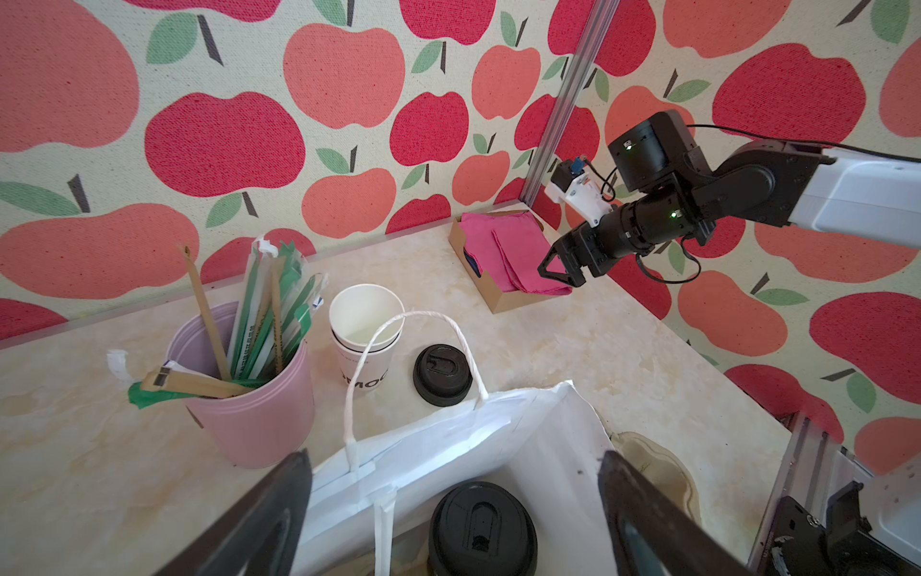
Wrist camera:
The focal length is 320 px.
(1) How far are the fingers' ends from the pink cup at column 257, row 425?
Solution: 29.0 cm
(2) Gripper vs the lid at column 481, row 531 in the camera picture: move up or move down to point straight at it?
Solution: Down
(3) how far ahead of the gripper tips is the lid at column 481, row 531 along its axis
Solution: 8.5 cm
(4) How far does the bag at column 525, row 438 sit to either side of the jaws?
Solution: Right by 6.3 cm
(5) For the next grasp on the lid at column 481, row 531, shift left or shift right?
Solution: Right
(6) Please estimate how far the bag at column 525, row 438 lies ahead of the gripper tips along its pointing axis.
Solution: 12.4 cm
